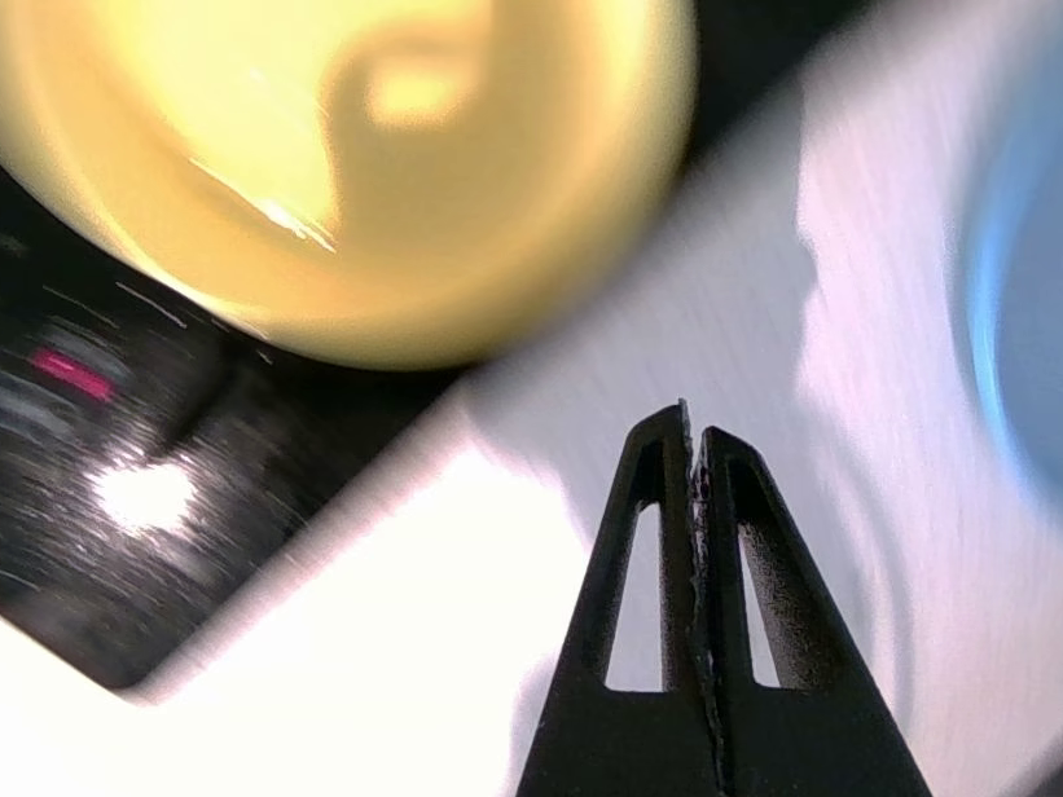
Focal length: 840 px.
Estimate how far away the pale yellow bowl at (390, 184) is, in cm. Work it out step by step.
Actual span ≈ 16.1 cm
Edge pixels: (22, 184), (667, 184)
Span in the image = 667 − 22 = 645 px
Depth = focal length × actual span ÷ span in the image = 840 × 16.1 ÷ 645 = 21.0 cm
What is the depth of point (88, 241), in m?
0.197
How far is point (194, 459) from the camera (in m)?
0.218
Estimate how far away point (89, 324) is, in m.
0.202
